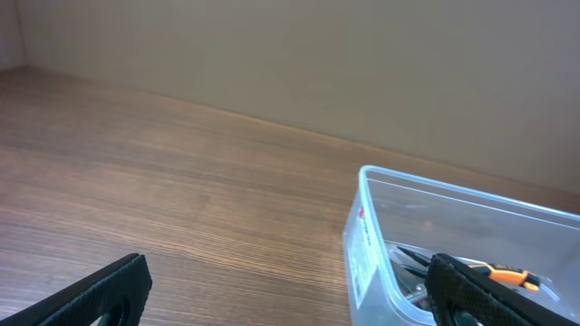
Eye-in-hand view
the spot at <538, 48> depth (cm):
51.2
greater camera distance (the spot at <23, 106>, the spot at <289, 257>):
spot at <23, 106>
distant one of the spot at <415, 172>, the spot at <52, 257>:
spot at <415, 172>
